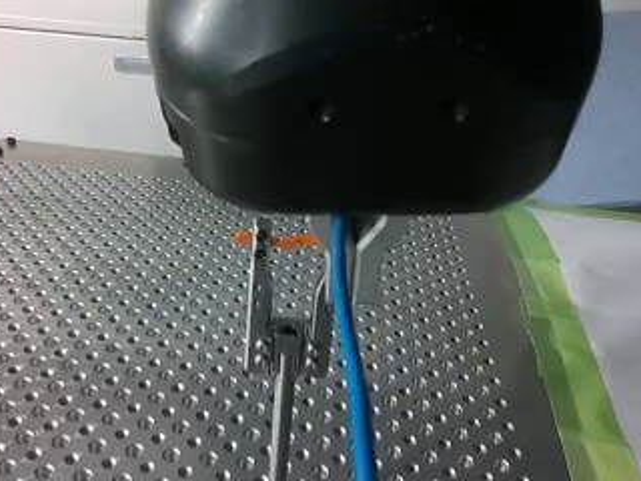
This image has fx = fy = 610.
sensor-to-pixel column 231, row 437 distance	13.1 inches
distance from camera to the clip near column 289, row 333	9.1 inches
the post near column 279, row 425/pixel column 623, row 73 farther from lens	pixel column 623, row 73
